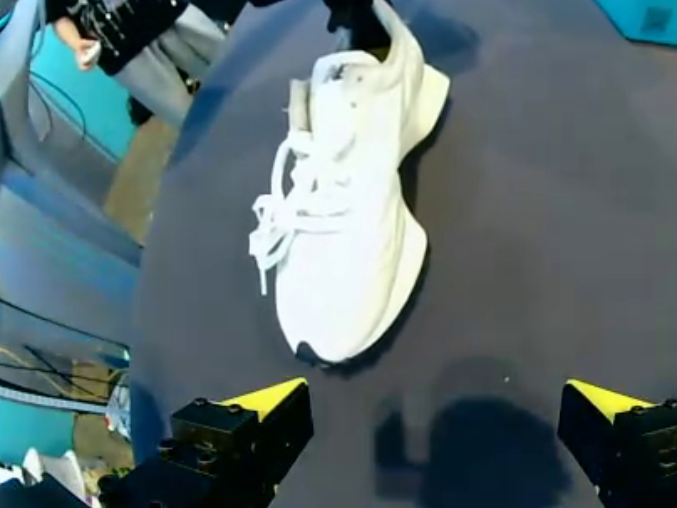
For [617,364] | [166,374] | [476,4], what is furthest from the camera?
[476,4]

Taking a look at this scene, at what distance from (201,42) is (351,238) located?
1.24m

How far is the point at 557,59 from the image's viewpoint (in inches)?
11.79

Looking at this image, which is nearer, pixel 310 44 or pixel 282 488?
pixel 282 488

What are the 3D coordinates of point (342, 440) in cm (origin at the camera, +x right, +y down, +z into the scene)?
(-0.4, 13.9, 24.1)

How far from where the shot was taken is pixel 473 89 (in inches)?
12.52

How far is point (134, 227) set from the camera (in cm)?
175.4

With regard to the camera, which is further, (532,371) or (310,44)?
(310,44)

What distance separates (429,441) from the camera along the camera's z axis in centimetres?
21.8

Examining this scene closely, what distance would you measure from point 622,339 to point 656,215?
0.12 m

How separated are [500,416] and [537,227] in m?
0.15

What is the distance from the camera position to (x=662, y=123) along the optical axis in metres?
0.23

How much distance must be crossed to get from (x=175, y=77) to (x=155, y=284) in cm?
97.9

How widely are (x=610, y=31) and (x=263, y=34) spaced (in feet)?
1.78

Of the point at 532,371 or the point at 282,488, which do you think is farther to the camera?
the point at 282,488

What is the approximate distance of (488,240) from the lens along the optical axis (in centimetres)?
25.5

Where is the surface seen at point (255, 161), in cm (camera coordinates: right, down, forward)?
(-9.7, -10.1, 38.3)

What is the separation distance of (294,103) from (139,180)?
2.10 meters

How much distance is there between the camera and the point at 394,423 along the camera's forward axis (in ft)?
0.76

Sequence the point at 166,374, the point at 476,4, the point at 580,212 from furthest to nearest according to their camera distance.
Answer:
the point at 476,4 → the point at 166,374 → the point at 580,212

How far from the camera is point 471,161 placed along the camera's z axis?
286mm

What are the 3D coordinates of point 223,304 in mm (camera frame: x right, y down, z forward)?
(-113, 47, 326)

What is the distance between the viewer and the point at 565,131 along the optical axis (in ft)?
0.87
